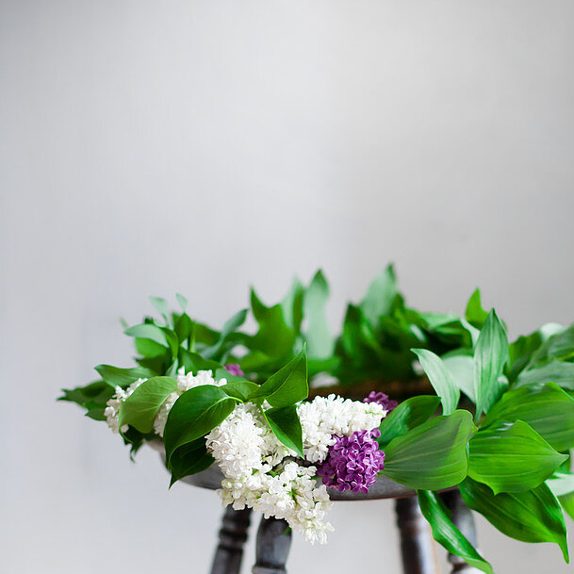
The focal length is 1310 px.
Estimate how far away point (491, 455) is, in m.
1.053
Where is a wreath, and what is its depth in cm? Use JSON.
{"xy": [371, 408], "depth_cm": 105.2}
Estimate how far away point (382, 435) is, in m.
1.055
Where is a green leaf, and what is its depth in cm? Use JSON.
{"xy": [556, 415], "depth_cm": 107.4}
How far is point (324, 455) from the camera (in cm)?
103.0
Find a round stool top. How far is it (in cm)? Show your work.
Location: (372, 494)
Endpoints: (148, 444), (414, 496)
Size in pixels = √((414 - 148)² + (496 - 444)²) = 271 px
Physical size ≈ 22.4 cm
Distance from the camera = focal length × physical size / size in pixels = 1310 × 22.4 / 271 = 108.3 cm
